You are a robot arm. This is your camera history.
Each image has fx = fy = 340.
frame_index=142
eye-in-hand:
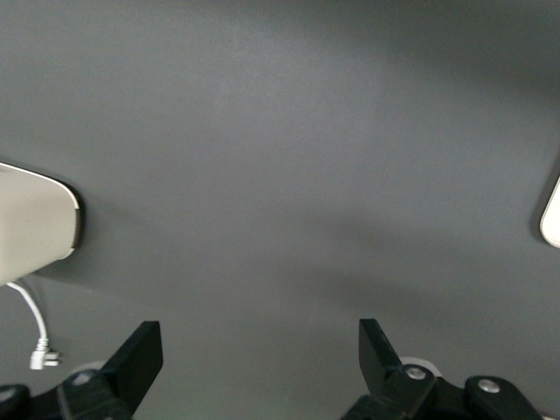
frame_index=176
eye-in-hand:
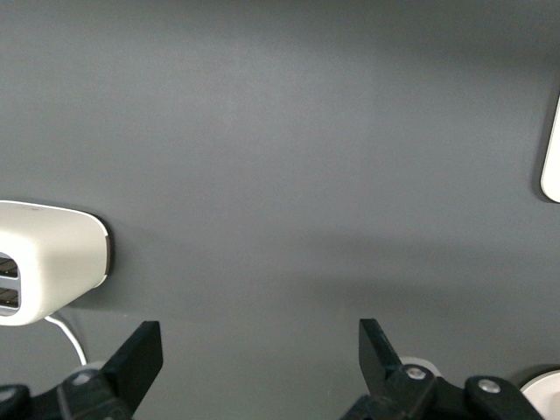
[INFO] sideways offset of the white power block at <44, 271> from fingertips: 11.7 in left
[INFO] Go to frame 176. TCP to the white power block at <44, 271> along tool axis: 10.4 in
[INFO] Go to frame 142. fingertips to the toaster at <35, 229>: 17.2 in
